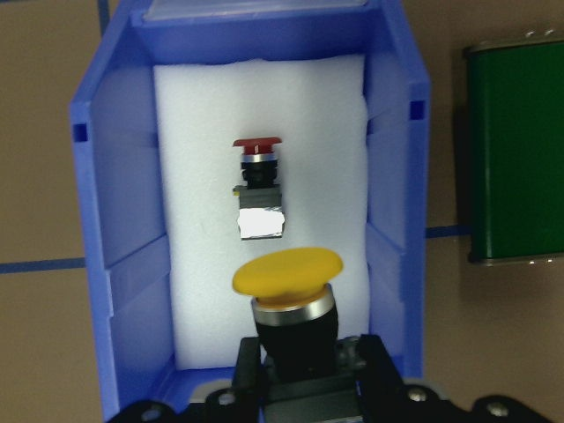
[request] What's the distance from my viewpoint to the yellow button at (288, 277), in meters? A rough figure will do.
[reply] 0.15
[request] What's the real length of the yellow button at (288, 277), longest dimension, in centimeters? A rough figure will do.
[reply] 4
